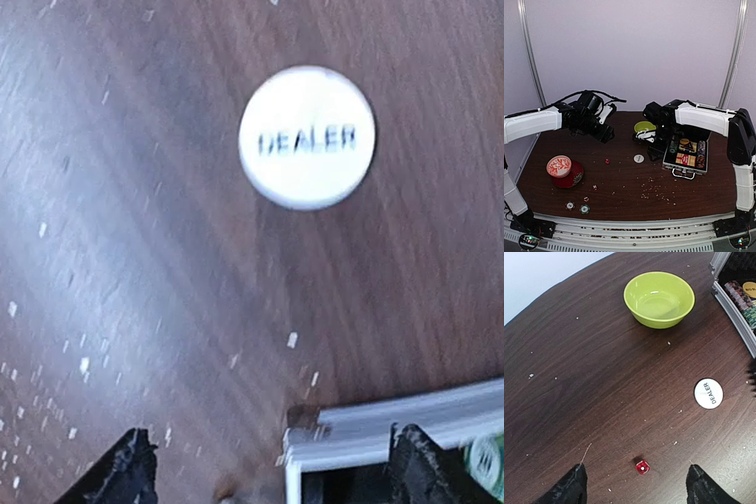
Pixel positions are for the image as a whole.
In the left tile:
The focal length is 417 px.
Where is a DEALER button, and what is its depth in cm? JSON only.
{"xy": [307, 139], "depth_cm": 14.5}
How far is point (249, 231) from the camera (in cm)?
15.2
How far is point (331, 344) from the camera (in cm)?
16.4
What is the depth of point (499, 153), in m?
0.148
